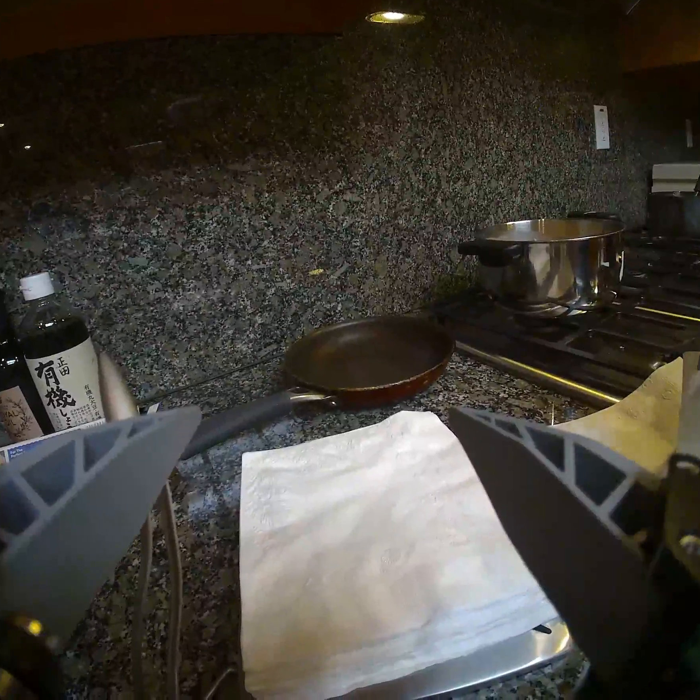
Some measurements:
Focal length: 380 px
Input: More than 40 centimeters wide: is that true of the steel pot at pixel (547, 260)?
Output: no
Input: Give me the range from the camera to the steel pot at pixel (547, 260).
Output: 46.6 centimeters
